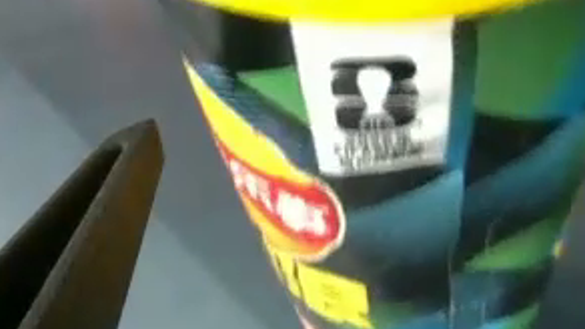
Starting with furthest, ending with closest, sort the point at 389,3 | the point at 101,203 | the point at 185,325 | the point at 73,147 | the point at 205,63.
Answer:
the point at 73,147 > the point at 185,325 > the point at 101,203 > the point at 205,63 > the point at 389,3

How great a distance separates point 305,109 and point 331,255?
1.49 inches

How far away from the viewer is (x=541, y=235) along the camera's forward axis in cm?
11.3

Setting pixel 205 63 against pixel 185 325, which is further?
pixel 185 325

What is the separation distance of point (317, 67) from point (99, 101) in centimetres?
30.2

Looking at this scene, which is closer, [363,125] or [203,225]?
[363,125]

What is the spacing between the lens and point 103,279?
10.2cm

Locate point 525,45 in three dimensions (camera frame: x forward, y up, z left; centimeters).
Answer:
(6.9, 1.3, -2.5)

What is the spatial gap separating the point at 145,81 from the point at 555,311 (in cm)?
23.4

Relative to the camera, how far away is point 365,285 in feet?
0.38

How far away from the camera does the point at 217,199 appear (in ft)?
1.00

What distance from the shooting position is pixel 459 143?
0.267 feet

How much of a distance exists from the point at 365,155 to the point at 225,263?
210 millimetres

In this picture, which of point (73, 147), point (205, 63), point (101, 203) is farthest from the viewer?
point (73, 147)

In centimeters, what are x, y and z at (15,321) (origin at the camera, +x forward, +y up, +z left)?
(8.6, -2.0, 3.4)

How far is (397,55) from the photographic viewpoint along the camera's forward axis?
68 millimetres

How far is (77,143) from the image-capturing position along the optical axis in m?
0.34

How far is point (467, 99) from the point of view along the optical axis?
0.07 metres

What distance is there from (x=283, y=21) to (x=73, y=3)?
1.221 feet

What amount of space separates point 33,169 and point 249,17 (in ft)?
0.95

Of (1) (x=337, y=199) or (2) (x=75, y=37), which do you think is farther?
(2) (x=75, y=37)

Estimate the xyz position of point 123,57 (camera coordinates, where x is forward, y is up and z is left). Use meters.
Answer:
(0.371, 0.058, 0.090)

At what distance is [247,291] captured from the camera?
27.5 cm
